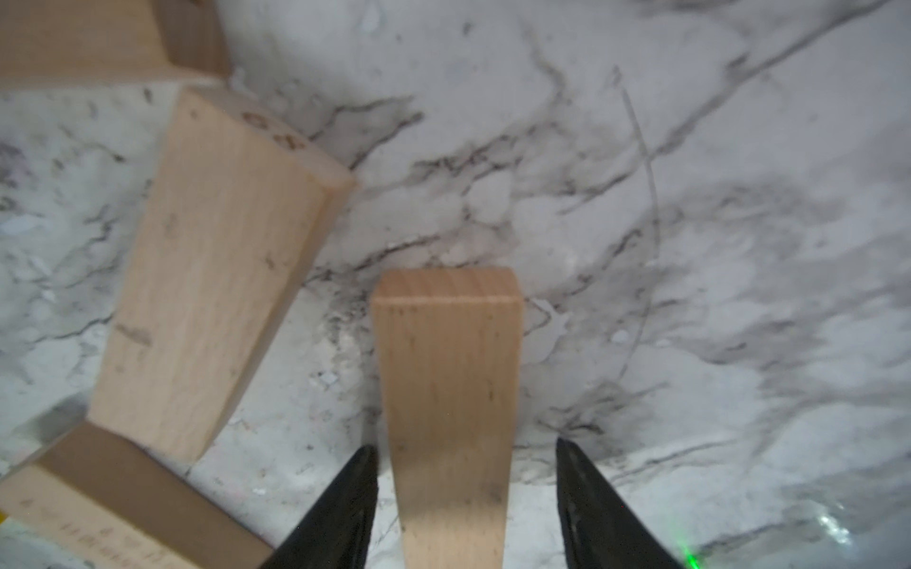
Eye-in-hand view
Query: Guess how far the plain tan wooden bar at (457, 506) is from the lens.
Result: Around 8.2 cm
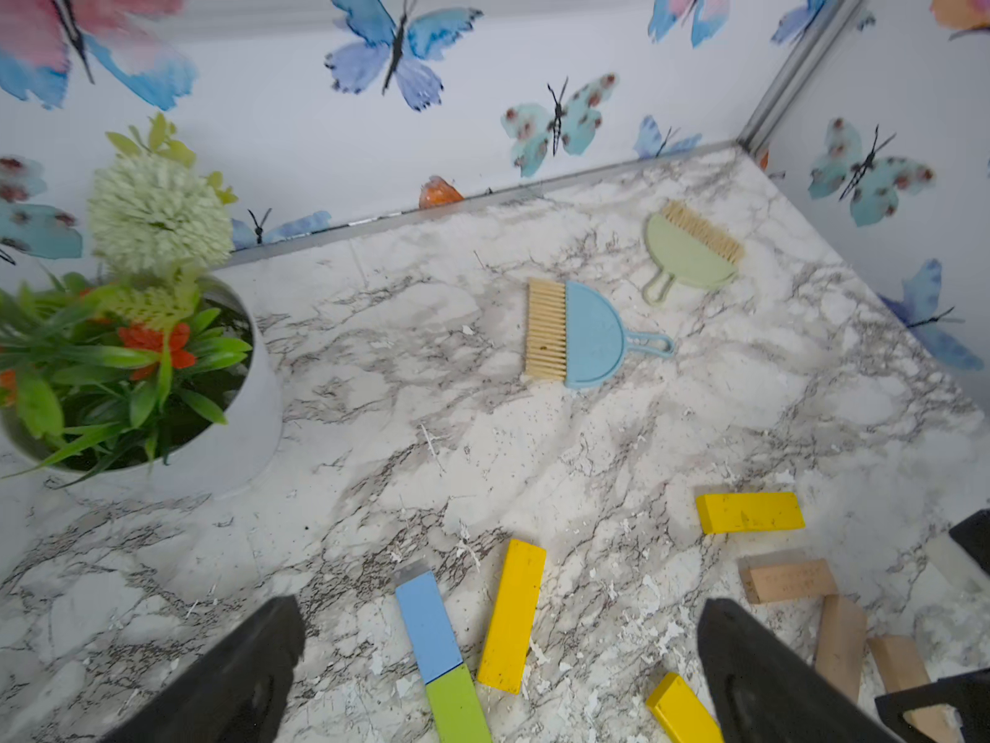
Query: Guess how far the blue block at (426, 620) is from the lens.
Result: Around 29.0 cm
